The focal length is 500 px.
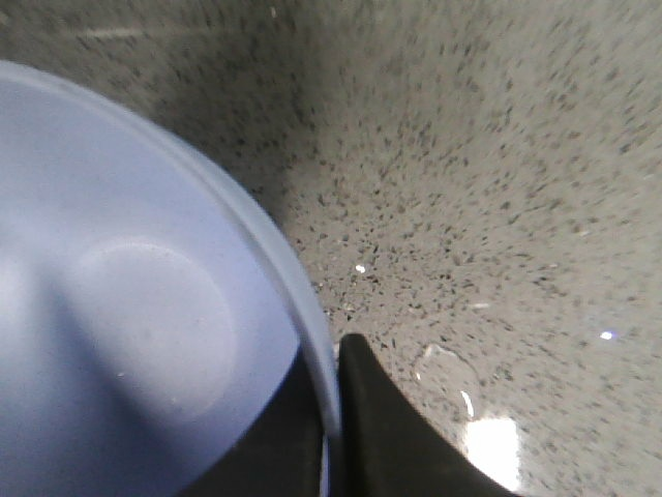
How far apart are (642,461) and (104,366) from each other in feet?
0.658

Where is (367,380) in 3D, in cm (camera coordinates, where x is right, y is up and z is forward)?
(0.6, -2.6, 9.2)

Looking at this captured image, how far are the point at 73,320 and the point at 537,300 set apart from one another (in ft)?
0.535

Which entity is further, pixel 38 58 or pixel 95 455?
pixel 38 58

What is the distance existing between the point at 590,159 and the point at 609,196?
0.051ft

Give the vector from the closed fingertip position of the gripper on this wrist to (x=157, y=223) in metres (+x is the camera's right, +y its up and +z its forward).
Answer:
(-0.051, 0.036, 0.026)

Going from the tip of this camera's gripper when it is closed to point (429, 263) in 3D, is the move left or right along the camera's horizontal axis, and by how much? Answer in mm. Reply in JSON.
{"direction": "right", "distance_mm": 37}

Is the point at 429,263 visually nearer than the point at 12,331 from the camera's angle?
No

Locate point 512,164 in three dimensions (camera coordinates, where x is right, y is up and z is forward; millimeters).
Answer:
(68, 28, 195)

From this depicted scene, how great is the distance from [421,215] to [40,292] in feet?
0.433

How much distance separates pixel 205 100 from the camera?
0.648 feet

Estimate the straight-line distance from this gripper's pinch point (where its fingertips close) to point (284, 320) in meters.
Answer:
0.026

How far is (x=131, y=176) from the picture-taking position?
12.9 centimetres

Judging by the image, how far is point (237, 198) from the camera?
11.1 cm

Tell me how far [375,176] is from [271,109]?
48 millimetres

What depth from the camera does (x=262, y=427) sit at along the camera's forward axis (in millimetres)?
78

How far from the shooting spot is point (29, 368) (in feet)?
0.498

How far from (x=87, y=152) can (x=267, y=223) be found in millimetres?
50

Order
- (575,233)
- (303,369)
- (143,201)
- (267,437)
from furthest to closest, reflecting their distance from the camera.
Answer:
1. (575,233)
2. (143,201)
3. (303,369)
4. (267,437)

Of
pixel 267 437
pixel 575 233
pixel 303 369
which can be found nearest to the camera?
pixel 267 437

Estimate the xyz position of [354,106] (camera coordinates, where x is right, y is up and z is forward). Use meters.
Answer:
(0.007, 0.051, 0.197)

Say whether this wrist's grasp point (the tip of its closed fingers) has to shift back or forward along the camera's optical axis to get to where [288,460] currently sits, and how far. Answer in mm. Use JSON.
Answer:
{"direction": "back", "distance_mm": 48}

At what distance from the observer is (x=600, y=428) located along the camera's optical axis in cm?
19.9

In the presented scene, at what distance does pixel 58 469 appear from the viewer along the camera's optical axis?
150 millimetres

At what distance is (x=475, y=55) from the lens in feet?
0.635

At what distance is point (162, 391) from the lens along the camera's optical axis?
0.157m

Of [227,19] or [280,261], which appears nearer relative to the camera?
[280,261]
